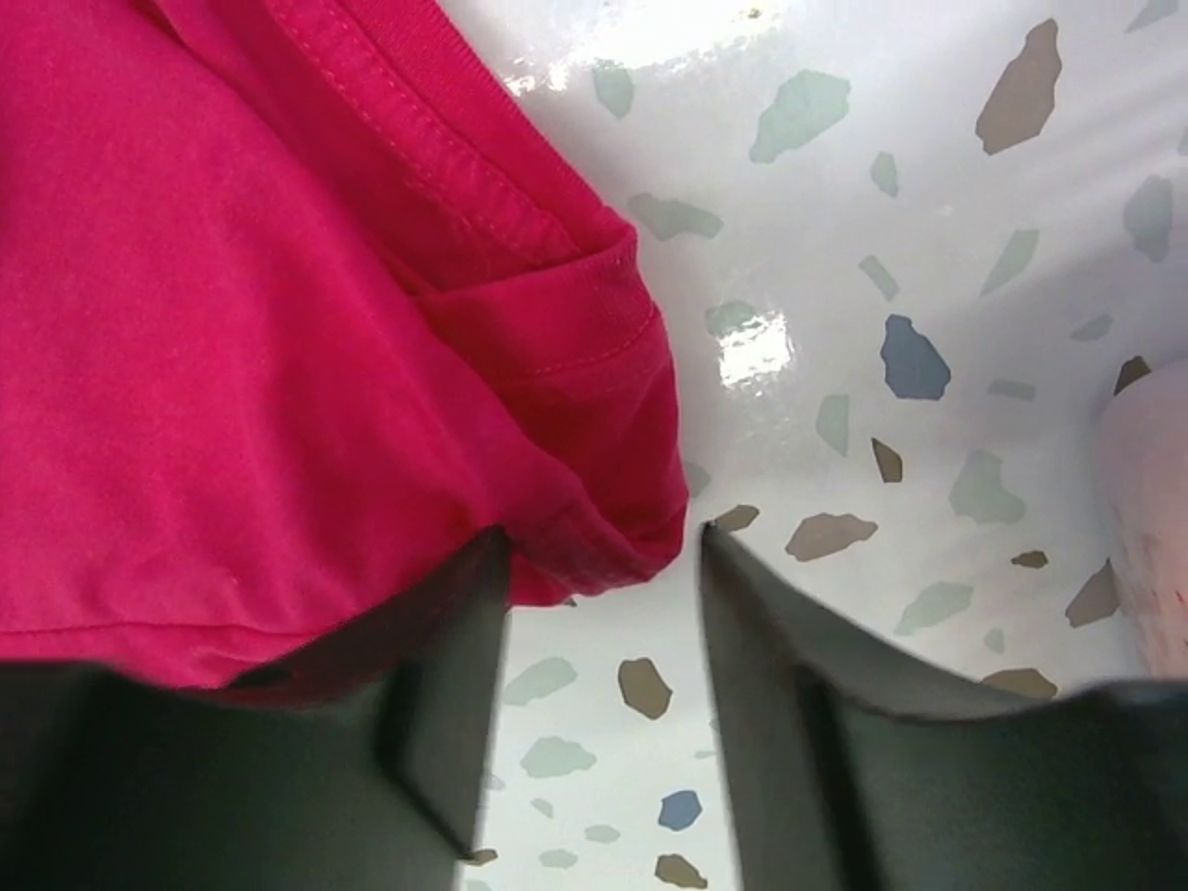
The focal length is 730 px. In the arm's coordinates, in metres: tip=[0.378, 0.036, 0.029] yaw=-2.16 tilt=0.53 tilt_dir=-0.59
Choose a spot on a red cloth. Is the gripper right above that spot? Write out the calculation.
Red cloth: pixel (327, 329)
Going straight down, the gripper lands at: (602, 544)
Offset right in the picture ≈ -0.054 m
Offset up in the picture ≈ 0.043 m
Picture right, in the arm's axes = (cos(yaw), sin(yaw)) = (cos(-2.16), sin(-2.16)) = (-0.556, -0.831)
Picture up, in the arm's axes = (-sin(yaw), cos(yaw)) = (0.831, -0.556)
Move = offset right × picture right + offset up × picture up = -0.054 × (-0.556, -0.831) + 0.043 × (0.831, -0.556) = (0.066, 0.021) m
Goal = tip + move = (0.378, 0.036) + (0.066, 0.021) = (0.444, 0.057) m
Length of the move = √(0.066² + 0.021²) = 0.069 m
Lined up (within 0.02 m)? 0.069 ≥ 0.02, so no
